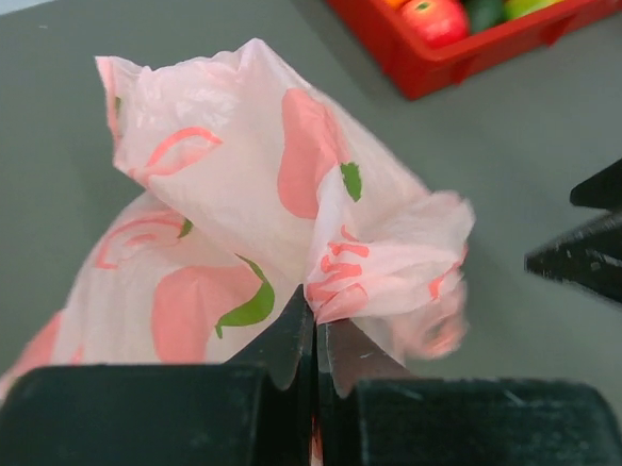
Query: Say whether the bag at (x=244, y=187) is located less than 0.1 metres from the camera that shot this. Reply YES or NO.
Result: NO.
Query: Say whether the surface at (x=187, y=312) is located less than 0.5 metres from the camera that shot this. Reply YES or NO.
Result: YES.
Query: Say whether the surface at (x=75, y=227) is located less than 0.7 metres from the camera that shot this. Reply YES or NO.
Result: YES.
Query: Say whether the surface at (x=162, y=21) is located less than 1 metre from the camera that shot this. Reply YES or NO.
Result: YES.
